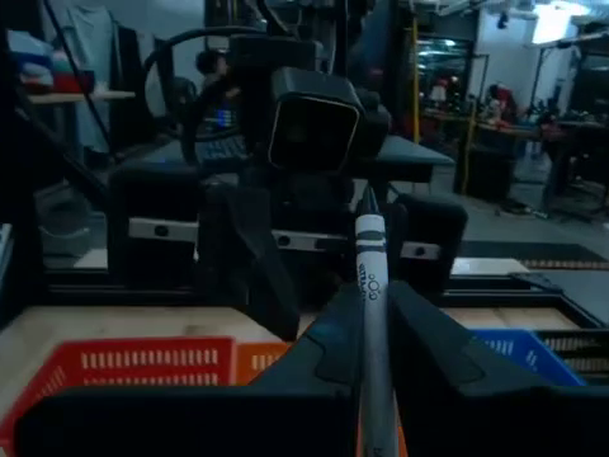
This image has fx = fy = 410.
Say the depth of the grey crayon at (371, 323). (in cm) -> ~9.6 cm
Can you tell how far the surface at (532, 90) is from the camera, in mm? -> ~4559 mm
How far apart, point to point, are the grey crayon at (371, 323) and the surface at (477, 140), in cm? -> ~489.8 cm
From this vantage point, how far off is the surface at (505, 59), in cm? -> ~457.9 cm
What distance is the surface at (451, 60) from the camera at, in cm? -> ~466.1 cm
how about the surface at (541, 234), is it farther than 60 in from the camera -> Yep
